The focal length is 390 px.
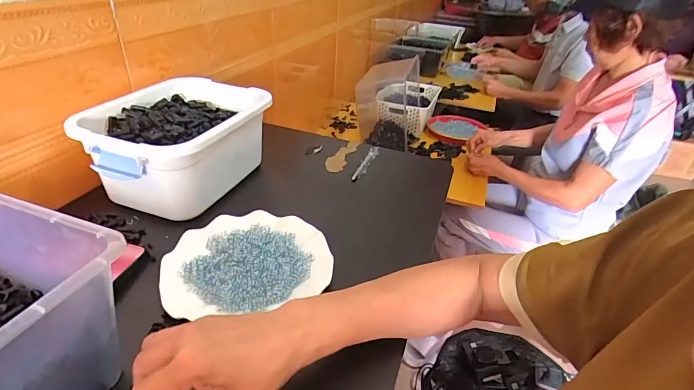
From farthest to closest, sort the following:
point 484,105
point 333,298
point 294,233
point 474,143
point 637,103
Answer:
point 484,105 → point 474,143 → point 637,103 → point 294,233 → point 333,298

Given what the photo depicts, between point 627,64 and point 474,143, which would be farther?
point 474,143

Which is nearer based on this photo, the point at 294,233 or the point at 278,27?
the point at 294,233

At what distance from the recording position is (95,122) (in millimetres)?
522

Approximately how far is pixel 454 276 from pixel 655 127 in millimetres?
697

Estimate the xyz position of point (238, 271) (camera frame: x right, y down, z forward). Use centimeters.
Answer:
(-12.1, 8.4, 43.5)

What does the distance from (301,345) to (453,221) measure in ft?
2.978

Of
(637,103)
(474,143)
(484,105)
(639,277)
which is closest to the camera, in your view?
(639,277)

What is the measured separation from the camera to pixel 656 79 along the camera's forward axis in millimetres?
804

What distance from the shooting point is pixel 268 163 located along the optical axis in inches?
26.19

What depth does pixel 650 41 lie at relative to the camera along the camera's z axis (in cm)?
80.5

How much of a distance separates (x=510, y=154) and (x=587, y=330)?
1554mm

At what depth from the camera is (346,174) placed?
2.190 feet

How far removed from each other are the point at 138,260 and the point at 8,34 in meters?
0.290

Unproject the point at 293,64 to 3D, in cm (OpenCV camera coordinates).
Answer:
(-21.8, -52.9, 158.9)

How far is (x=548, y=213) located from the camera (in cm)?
102.6

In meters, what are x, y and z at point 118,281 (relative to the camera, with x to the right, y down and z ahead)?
(-0.257, 0.097, 0.443)

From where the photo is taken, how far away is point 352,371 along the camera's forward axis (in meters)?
0.365

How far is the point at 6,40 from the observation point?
0.439m

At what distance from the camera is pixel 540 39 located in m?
2.001

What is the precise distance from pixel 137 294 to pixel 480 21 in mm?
2462

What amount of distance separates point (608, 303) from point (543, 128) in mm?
1000

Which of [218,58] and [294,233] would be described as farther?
[218,58]
